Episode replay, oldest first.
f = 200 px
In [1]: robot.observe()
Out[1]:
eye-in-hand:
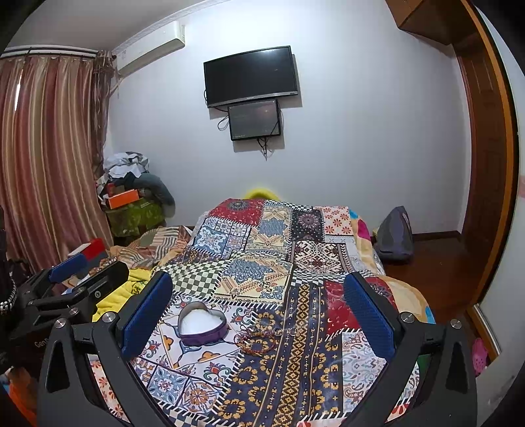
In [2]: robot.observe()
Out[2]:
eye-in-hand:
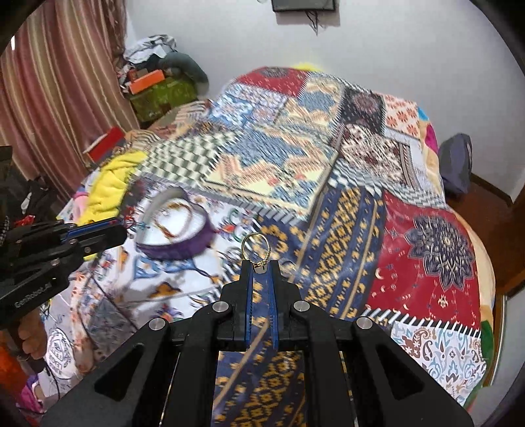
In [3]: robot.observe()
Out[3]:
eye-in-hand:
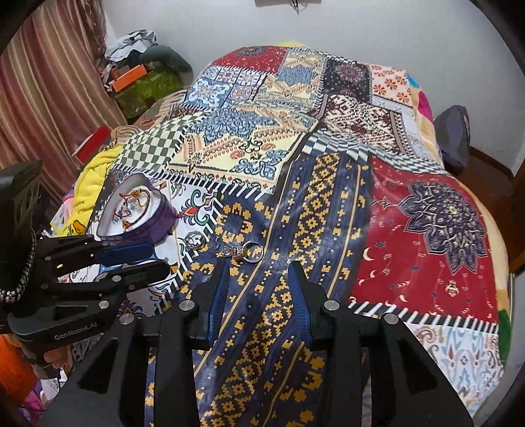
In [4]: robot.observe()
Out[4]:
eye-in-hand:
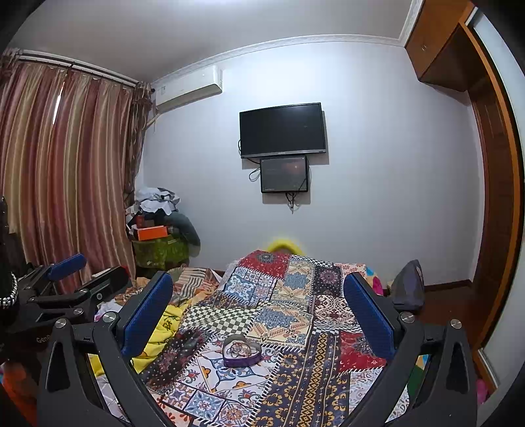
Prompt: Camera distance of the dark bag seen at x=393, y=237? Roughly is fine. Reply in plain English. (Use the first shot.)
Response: 128cm or so.

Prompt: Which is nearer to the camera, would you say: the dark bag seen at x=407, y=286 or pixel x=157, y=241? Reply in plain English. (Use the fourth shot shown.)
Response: The nearer one is the dark bag seen at x=407, y=286.

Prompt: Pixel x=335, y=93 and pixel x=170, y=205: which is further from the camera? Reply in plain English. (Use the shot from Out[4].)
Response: Pixel x=170, y=205 is deeper.

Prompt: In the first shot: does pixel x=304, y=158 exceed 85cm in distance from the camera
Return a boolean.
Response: True

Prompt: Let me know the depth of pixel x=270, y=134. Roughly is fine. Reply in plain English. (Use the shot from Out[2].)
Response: I'd say 38cm.

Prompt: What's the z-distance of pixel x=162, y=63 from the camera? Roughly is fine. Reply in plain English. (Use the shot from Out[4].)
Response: About 166cm from the camera.

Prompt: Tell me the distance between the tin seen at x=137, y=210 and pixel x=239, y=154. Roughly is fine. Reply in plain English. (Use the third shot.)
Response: My estimate is 14cm.

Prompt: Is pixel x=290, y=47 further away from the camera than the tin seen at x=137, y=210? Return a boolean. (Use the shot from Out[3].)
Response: True

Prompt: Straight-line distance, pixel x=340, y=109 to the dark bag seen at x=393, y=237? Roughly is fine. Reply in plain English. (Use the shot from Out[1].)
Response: Roughly 106cm.

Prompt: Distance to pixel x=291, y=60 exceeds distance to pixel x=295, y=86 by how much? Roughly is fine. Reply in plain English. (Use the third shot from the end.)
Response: About 49cm.

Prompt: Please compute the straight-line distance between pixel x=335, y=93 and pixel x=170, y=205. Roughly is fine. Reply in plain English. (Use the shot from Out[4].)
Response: About 184cm, straight-line.

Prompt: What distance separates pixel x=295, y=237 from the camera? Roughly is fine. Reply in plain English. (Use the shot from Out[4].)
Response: Its depth is about 173cm.

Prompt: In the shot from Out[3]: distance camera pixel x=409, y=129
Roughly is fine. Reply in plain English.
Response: About 35cm from the camera.

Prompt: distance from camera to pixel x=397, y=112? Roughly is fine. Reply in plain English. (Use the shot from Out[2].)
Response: Somewhere near 46cm.

